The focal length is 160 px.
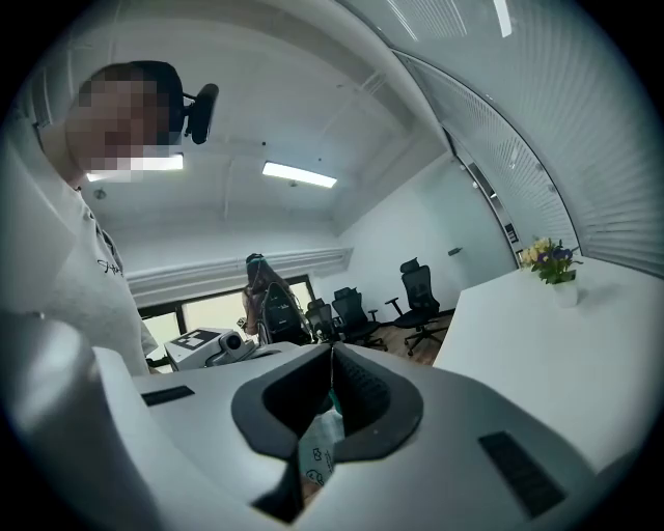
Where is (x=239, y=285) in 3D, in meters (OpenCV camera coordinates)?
(-1.682, 0.335, 2.534)

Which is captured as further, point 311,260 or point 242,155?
point 311,260

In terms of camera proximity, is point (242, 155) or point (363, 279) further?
point (363, 279)

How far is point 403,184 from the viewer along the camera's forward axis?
2.594 meters

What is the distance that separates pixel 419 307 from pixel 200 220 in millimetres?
3918

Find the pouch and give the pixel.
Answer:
[320, 451]

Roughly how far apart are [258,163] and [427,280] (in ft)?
9.968

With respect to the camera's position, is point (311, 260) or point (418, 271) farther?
point (311, 260)

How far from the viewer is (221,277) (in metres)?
2.279

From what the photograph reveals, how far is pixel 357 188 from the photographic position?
3.402 meters

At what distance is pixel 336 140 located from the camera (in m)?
2.279

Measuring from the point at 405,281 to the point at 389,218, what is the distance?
134.8cm

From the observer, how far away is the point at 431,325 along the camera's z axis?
2271 mm

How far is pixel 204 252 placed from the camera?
218.5 cm

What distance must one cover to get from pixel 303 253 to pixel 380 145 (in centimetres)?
268.8

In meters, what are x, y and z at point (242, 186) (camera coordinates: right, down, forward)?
(-1.611, -1.425, 2.356)

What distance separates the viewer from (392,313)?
313.4 cm

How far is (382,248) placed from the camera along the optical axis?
3.138 m
